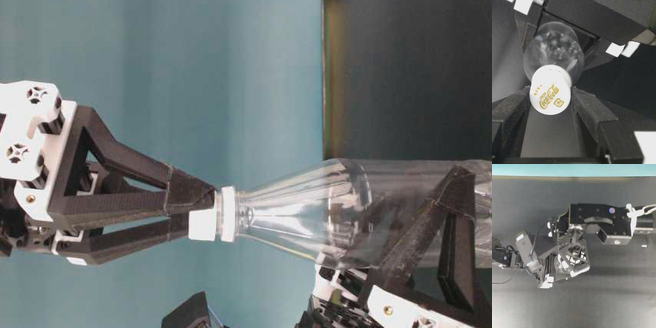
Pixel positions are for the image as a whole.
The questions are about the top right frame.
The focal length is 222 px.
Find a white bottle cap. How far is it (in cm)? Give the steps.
Position in the image: (550, 94)
Endpoints: (549, 114), (551, 64)
Span in pixels = sqrt((551 - 549)^2 + (114 - 64)^2) = 50 px
True span ≈ 3.8 cm
Distance from the camera = focal length * true span / span in pixels = 222 * 3.8 / 50 = 16.9 cm
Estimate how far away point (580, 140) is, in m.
0.135
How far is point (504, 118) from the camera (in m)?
0.095
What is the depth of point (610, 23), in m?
0.129
